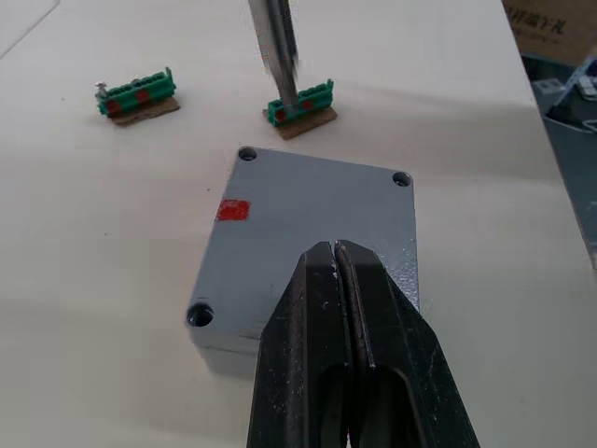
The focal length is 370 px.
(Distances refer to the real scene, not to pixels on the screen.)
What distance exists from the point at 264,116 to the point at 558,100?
1335mm

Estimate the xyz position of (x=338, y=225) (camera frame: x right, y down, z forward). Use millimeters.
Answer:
(14, 1, 133)

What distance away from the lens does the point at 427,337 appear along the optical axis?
0.209 feet

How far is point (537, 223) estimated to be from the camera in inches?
8.57

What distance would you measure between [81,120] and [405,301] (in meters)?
0.23

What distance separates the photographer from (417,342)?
62 mm

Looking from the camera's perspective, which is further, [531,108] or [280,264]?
[531,108]

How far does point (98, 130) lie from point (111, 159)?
0.03 m

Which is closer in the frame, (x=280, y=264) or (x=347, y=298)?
(x=347, y=298)

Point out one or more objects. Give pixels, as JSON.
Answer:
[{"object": "green bit holder", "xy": [300, 105]}, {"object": "lid", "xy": [308, 239]}]

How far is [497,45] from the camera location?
33.1 centimetres

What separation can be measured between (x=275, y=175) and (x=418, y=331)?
9.2cm

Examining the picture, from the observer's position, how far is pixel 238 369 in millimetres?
136

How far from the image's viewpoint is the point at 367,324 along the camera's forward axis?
0.207 feet

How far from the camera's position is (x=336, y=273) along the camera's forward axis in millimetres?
76

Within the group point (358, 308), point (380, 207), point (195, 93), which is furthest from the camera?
point (195, 93)

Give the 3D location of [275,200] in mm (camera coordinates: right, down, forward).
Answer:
(-9, -8, 136)

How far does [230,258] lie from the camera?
0.12 meters
